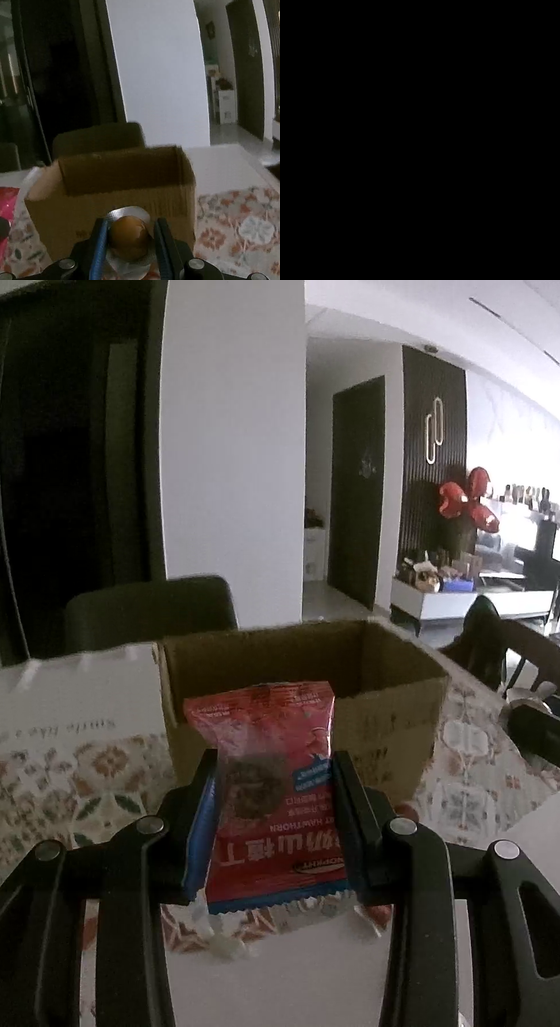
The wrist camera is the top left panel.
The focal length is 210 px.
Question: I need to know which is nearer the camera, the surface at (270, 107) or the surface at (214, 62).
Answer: the surface at (270, 107)

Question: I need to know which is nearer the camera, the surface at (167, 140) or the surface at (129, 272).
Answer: the surface at (129, 272)

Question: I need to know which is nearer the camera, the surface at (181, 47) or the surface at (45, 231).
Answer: the surface at (45, 231)

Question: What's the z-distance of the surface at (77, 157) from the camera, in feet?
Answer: approx. 1.2 ft

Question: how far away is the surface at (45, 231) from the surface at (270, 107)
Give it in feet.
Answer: approx. 9.0 ft

